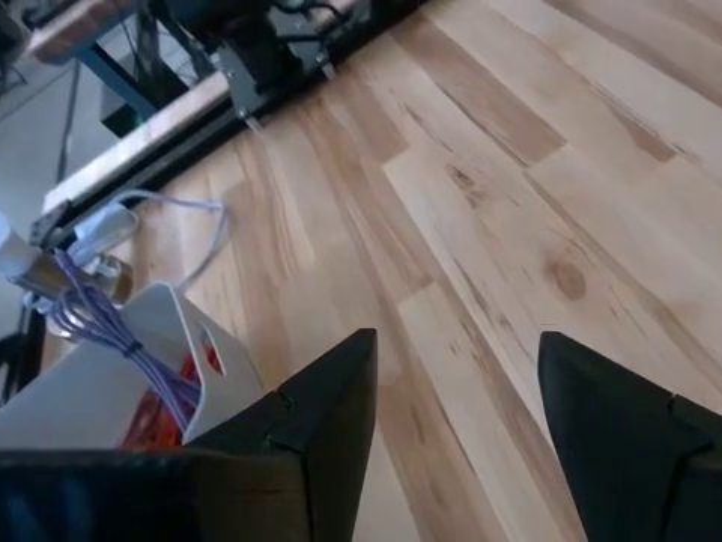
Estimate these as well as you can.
Relative to the jaws and in their own frame, the white bin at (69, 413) is 278 mm left, 167 mm down and 209 mm forward.
